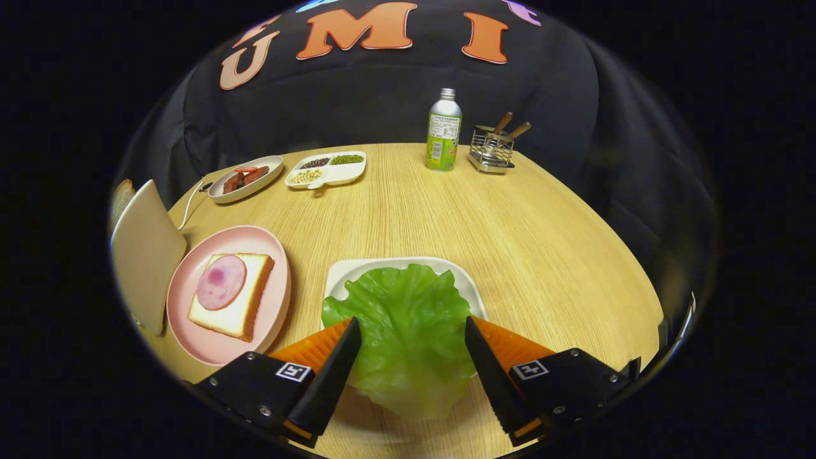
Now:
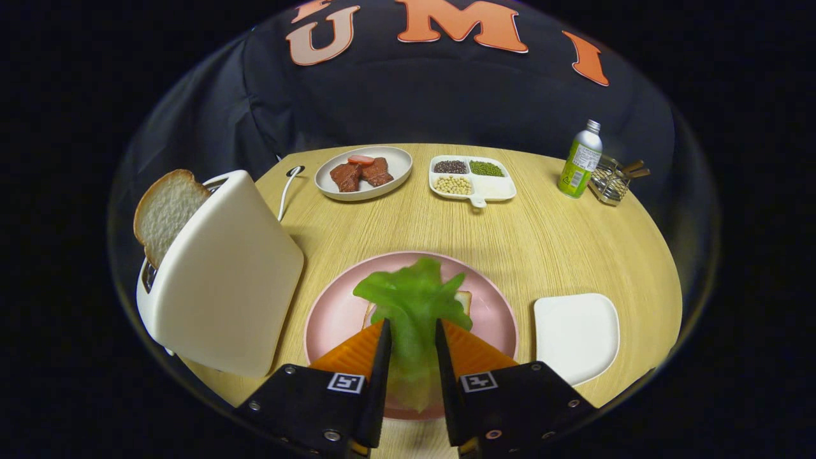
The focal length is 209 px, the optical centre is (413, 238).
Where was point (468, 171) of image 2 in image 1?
[327, 163]
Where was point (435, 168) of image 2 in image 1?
[301, 167]
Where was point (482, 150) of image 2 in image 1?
[360, 146]
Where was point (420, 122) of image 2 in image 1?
[311, 131]
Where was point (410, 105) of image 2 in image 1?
[302, 117]
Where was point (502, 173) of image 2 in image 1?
[360, 160]
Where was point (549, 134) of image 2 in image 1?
hidden
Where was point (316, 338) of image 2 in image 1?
[178, 293]
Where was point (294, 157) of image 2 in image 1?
[211, 175]
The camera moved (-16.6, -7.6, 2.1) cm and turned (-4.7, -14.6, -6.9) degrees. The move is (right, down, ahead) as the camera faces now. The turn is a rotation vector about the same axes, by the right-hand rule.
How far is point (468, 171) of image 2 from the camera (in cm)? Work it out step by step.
Match in image 1: (327, 163)
Lens distortion: too large to triangulate
Depth: about 38.6 cm
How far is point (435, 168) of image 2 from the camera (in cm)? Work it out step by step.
Match in image 1: (301, 167)
Lens distortion: too large to triangulate
Depth: about 40.6 cm
